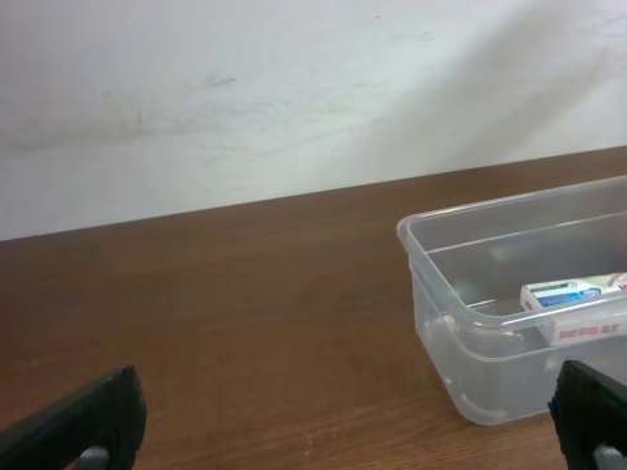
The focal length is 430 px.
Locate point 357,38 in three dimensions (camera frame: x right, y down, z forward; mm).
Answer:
(59, -259, 555)

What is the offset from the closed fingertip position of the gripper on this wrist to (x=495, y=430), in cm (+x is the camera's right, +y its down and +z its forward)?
(11.0, 9.2, 16.8)

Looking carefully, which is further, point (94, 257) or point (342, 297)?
point (94, 257)

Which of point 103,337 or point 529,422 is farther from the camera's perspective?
point 103,337

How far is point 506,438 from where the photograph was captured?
0.840ft

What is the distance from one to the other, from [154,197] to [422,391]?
0.478 m

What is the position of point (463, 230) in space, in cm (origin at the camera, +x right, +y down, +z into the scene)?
(12.3, -0.4, 33.7)

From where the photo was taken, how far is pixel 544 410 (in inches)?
10.48

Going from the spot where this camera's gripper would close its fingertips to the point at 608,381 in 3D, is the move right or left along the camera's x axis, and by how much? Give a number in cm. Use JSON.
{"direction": "right", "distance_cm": 4.8}

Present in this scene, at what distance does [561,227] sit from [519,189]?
0.237m

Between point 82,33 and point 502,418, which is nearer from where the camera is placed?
point 502,418

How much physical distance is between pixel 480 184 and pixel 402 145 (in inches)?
5.02

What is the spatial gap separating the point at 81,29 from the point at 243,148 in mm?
230

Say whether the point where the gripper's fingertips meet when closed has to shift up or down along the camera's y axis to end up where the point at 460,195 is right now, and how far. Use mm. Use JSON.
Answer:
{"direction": "up", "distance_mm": 90}

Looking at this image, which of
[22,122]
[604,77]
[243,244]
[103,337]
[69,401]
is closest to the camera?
[69,401]

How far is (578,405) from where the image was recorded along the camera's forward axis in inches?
3.18

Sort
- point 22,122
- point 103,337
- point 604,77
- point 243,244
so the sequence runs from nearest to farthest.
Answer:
point 103,337, point 243,244, point 22,122, point 604,77

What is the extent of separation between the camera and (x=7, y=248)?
60.5 centimetres

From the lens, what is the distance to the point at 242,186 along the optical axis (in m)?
0.633

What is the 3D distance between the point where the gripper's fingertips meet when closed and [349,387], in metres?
0.232

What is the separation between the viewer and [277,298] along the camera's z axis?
0.423 meters

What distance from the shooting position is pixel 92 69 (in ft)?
1.798

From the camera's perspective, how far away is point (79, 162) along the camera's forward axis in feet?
1.958

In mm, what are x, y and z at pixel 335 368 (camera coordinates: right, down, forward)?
(17, 104, 330)

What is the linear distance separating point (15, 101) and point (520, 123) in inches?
27.26

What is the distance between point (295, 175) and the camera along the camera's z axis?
0.633 m

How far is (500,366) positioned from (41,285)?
49.6 centimetres
